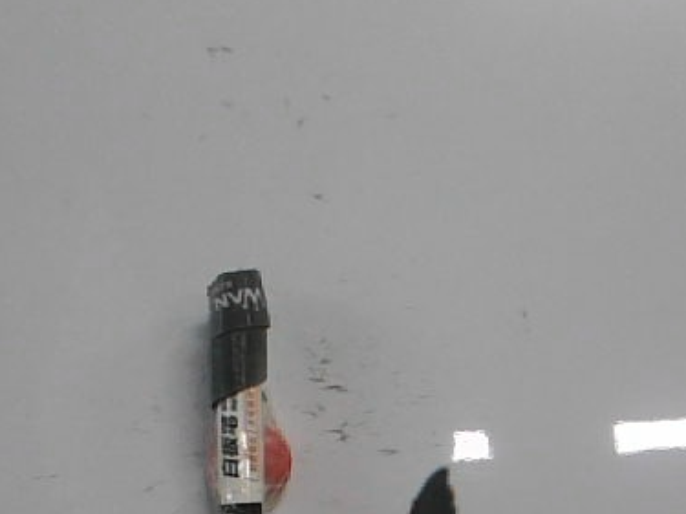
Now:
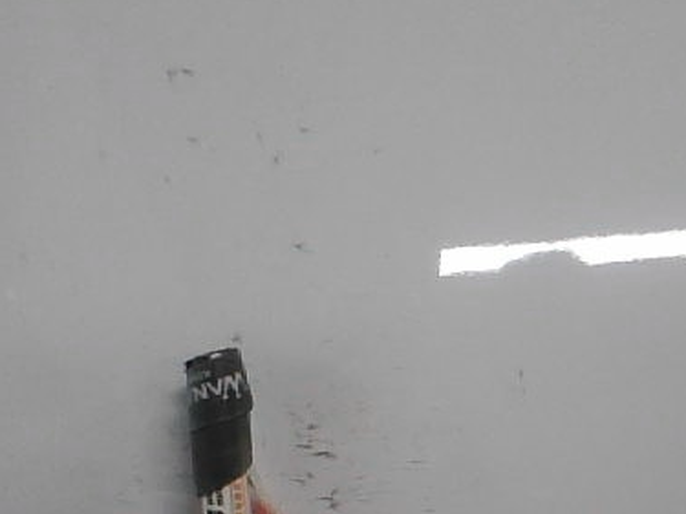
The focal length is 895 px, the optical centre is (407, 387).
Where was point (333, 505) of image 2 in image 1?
[343, 437]
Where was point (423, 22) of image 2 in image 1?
[433, 13]
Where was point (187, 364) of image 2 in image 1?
[210, 286]
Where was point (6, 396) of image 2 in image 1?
[37, 325]
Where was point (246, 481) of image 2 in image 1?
[259, 393]
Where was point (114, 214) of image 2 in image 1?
[151, 166]
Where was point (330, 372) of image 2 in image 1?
[343, 310]
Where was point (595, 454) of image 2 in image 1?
[599, 394]
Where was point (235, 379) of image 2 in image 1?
[254, 293]
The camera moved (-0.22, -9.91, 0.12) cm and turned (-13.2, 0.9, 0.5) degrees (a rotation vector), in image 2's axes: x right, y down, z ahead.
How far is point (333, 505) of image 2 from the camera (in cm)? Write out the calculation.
In image 1: (343, 437)
Lens distortion: small
With the camera's turn undone = (343, 437) rotated by (13.2, -0.9, -0.5) degrees = (327, 230)
Shift in y = 230 - 505 = -275 px
Pixels from centre = 230 - 387 = -157 px
Depth = (focal length * move down - pixels from centre * move ahead) / shift = (895 * (-9.91) - (-157) * 0.12) / (-275) = (-8869.45 - (-18.84)) / (-275) = -8850.61 / (-275) = 32.2 cm
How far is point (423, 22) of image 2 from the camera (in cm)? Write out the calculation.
In image 1: (433, 13)
Lens distortion: small
With the camera's turn undone = (433, 13) rotated by (13.2, -0.9, -0.5) degrees = (417, -260)
Shift in y = -260 - 22 = -282 px
Pixels from centre = -260 - 387 = -647 px
Depth = (focal length * move down - pixels from centre * move ahead) / shift = (895 * (-9.91) - (-647) * 0.12) / (-282) = (-8869.45 - (-77.64)) / (-282) = -8791.81 / (-282) = 31.2 cm
